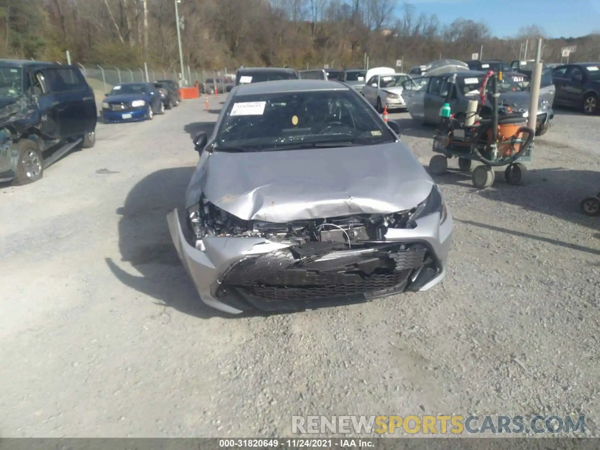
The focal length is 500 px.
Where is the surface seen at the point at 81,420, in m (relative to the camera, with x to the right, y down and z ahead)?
(-1.30, 1.17, 2.97)

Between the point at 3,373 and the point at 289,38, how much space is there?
251 feet

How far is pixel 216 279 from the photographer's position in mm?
3541

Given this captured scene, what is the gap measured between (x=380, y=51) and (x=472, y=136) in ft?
244

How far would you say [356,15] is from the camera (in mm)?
79875

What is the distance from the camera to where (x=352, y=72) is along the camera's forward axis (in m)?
27.7

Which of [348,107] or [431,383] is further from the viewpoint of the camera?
[348,107]

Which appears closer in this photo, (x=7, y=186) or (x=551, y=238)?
(x=551, y=238)

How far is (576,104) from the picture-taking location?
17.4 m

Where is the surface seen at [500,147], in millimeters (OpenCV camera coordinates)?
(3078, -1185, 7668)

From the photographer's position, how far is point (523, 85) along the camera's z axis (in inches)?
571

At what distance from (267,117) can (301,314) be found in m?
2.10

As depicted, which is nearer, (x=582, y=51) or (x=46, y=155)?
(x=46, y=155)

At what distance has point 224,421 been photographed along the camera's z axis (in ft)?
9.64

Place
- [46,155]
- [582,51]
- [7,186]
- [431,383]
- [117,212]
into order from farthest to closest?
[582,51], [46,155], [7,186], [117,212], [431,383]

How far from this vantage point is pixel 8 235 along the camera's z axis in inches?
246

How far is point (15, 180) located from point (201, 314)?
6.48 m

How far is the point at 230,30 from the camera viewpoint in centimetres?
7138

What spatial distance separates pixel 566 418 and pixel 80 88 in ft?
39.8

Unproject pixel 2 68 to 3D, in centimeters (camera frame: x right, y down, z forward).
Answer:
(-597, -314, 999)

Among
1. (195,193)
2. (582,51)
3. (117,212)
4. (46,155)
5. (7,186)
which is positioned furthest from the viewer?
(582,51)

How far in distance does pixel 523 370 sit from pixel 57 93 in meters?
10.8

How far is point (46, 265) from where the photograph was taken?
529cm
